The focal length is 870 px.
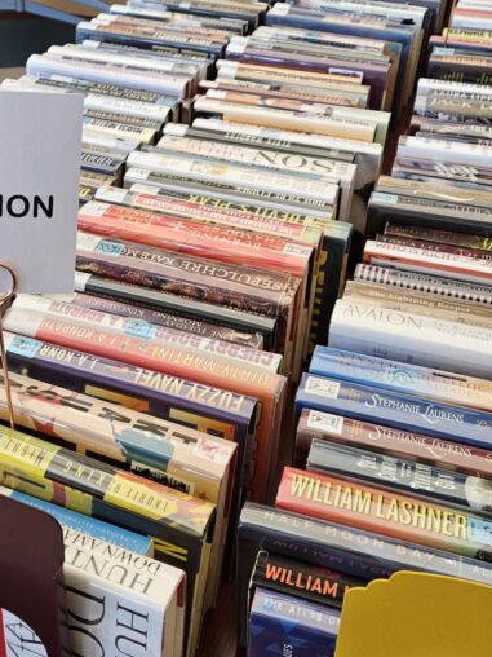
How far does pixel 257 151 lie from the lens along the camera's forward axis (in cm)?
136

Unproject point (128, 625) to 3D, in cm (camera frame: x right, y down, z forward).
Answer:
(-10, 24, 74)

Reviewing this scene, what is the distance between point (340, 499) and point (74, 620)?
0.86ft

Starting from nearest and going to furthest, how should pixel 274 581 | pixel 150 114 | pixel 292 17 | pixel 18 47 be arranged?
pixel 274 581
pixel 150 114
pixel 292 17
pixel 18 47

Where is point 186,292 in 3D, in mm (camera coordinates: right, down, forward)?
(-75, -45, 1091)

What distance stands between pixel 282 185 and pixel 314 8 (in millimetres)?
781

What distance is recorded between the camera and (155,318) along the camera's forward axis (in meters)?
1.02

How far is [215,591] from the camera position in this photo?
96 centimetres

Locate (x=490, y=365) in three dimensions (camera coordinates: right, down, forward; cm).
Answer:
(27, 4, 101)

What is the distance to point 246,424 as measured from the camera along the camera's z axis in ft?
2.91

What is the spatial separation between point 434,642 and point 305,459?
0.25 meters

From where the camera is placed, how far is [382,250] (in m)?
1.20

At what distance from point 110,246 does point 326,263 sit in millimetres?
294

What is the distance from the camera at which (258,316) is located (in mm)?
1046

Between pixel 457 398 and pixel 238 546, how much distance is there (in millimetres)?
299

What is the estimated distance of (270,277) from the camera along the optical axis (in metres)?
1.09

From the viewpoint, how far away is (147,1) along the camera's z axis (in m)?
1.87

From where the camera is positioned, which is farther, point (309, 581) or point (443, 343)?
point (443, 343)

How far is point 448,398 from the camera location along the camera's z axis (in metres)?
0.96

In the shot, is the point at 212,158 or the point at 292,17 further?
the point at 292,17

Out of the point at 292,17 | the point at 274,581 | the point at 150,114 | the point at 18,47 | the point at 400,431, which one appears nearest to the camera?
the point at 274,581

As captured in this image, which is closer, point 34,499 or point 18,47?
point 34,499

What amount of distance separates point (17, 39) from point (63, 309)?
12.3 ft
